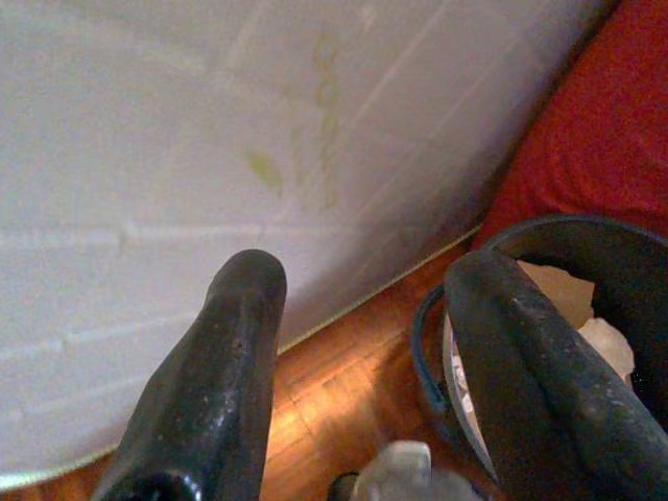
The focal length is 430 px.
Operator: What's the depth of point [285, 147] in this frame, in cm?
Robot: Around 26.8 centimeters
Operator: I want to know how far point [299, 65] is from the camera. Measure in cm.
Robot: Around 21.9 centimeters
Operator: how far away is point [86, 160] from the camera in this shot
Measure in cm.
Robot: Around 19.6 centimeters
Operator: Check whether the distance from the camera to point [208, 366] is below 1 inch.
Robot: No
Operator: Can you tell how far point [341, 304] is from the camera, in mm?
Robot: Around 650 millimeters
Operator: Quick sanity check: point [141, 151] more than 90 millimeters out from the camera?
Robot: Yes
